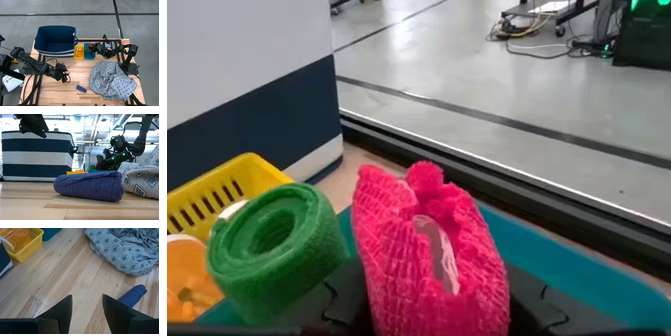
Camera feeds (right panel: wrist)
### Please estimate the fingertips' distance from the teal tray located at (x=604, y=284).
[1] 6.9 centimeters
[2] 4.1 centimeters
[1]

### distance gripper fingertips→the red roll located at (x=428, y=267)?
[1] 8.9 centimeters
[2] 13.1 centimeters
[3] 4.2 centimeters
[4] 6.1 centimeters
[3]

